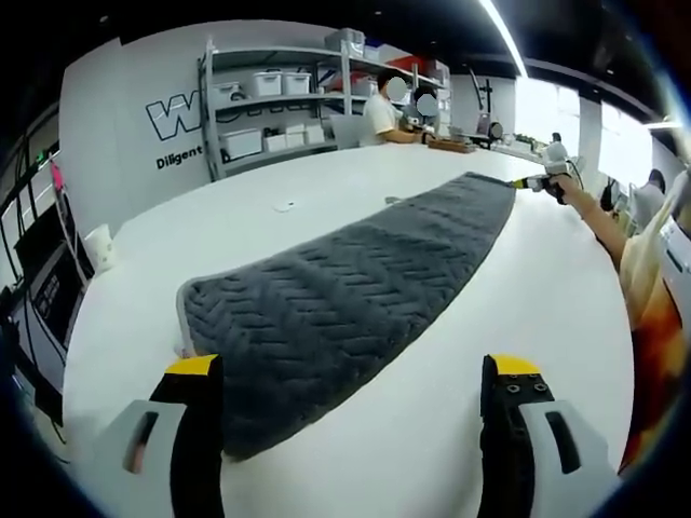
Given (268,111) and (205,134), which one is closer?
(205,134)

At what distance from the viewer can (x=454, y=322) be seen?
17.0cm

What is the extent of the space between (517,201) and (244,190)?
2.342 feet

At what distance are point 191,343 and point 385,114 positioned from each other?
1.68 metres

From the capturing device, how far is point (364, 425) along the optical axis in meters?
0.11

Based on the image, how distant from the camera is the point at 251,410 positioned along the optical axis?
104 mm

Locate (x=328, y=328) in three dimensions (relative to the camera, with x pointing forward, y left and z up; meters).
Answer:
(0.160, 0.015, -0.050)

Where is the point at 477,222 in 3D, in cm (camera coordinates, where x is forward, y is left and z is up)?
(30.4, -19.3, 5.4)

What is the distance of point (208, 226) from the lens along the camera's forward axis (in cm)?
38.2

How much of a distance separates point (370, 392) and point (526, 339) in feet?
0.45

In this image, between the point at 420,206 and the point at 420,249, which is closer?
the point at 420,249

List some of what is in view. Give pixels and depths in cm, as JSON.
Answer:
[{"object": "white worktop", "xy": [325, 183], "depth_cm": 53.8}]

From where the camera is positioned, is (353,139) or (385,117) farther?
(353,139)

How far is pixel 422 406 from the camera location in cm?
11.5

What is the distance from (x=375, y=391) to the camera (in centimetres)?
12.9

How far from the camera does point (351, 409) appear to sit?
11.8 centimetres

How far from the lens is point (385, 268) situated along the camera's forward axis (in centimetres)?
22.1

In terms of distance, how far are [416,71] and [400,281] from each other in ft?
13.26
